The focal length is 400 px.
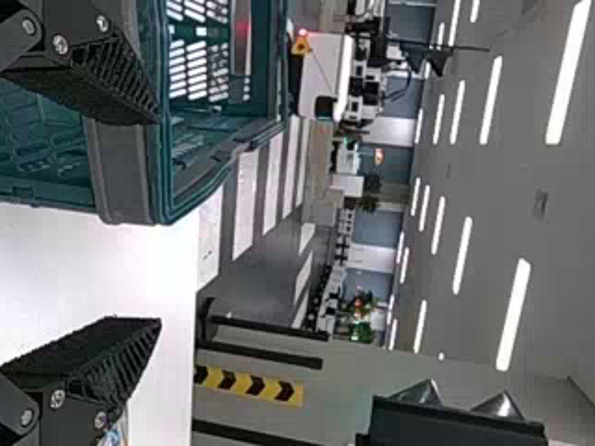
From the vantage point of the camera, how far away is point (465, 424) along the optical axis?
167.0 cm

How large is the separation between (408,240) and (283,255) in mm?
6086

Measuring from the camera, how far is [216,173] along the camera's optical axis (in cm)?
29.4

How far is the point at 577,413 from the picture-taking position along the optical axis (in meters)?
2.525

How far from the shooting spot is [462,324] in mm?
5856

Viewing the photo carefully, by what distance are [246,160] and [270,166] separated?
2.746 ft

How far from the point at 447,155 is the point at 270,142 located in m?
5.612

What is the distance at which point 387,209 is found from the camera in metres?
11.199

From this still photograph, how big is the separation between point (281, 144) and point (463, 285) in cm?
363.0

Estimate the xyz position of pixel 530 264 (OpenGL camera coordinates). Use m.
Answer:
(2.262, -0.406, -3.858)

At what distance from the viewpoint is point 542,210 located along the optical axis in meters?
3.782

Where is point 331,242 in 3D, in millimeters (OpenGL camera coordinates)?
(979, -553, -11479)

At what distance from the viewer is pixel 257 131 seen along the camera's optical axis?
409 millimetres

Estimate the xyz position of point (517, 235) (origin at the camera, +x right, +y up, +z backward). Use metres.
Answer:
(2.364, -0.129, -4.275)

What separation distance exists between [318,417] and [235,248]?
4.932ft

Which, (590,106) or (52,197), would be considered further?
(590,106)

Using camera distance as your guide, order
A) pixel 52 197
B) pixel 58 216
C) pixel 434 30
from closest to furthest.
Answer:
pixel 52 197, pixel 58 216, pixel 434 30

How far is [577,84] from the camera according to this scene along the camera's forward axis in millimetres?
3441

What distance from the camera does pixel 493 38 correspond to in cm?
627.5

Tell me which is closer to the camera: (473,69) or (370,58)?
(473,69)

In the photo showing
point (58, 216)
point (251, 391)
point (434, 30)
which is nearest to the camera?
point (58, 216)

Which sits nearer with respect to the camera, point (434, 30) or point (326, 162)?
point (326, 162)

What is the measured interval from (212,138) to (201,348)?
7.938 ft
